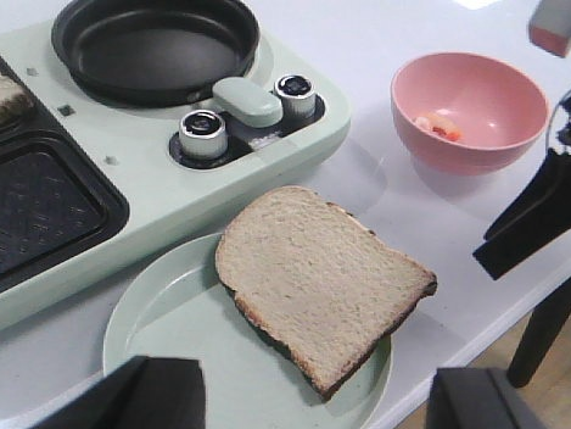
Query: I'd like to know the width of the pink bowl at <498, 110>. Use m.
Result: 0.133 m, roughly.
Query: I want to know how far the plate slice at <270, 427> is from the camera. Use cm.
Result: Somewhere near 37.2 cm.
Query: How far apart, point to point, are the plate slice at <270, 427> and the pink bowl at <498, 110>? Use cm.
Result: ~35.5 cm
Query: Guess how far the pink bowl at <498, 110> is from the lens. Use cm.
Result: It's 54.6 cm away.
